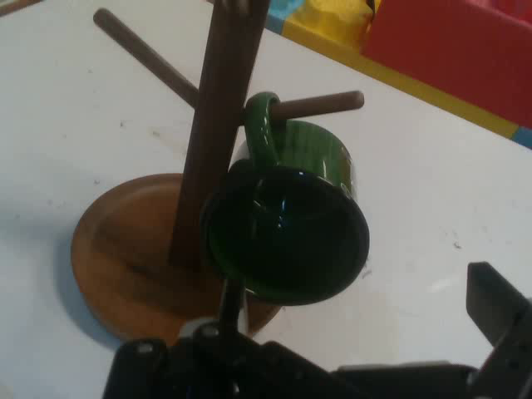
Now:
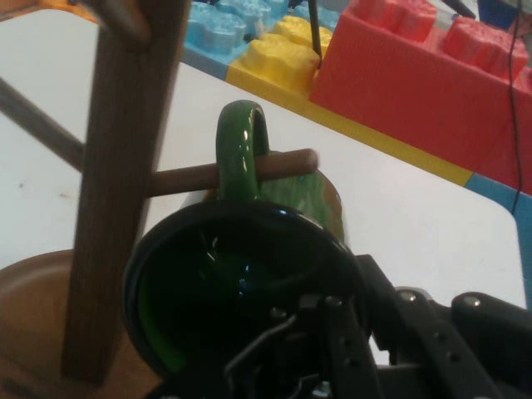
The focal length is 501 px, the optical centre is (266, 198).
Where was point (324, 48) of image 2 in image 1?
[377, 2]
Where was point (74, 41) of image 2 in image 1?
[152, 0]
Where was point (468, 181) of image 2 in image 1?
[514, 134]
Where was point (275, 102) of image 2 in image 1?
[327, 55]
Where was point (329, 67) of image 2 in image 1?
[382, 21]
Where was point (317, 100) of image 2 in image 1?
[369, 53]
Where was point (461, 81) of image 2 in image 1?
[511, 35]
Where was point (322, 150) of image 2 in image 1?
[371, 100]
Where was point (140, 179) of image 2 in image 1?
[235, 111]
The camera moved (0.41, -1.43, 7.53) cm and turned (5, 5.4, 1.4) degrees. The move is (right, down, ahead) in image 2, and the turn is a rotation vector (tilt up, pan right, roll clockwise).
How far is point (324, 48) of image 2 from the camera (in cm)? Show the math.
Match in image 1: (377, 2)
Lens distortion: small
Without the rotation = (377, 2) rotated by (-5, -5.4, -1.4) degrees = (322, 52)
Parallax in y = 52 - 48 = 4 px, too small to triangulate
Estimated depth ~ 96.7 cm
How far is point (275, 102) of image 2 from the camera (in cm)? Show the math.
Match in image 1: (327, 55)
Lens distortion: small
Without the rotation = (327, 55) rotated by (-5, -5.4, -1.4) degrees = (276, 101)
Parallax in x = 276 - 275 = 1 px, too small to triangulate
Estimated depth ~ 85.9 cm
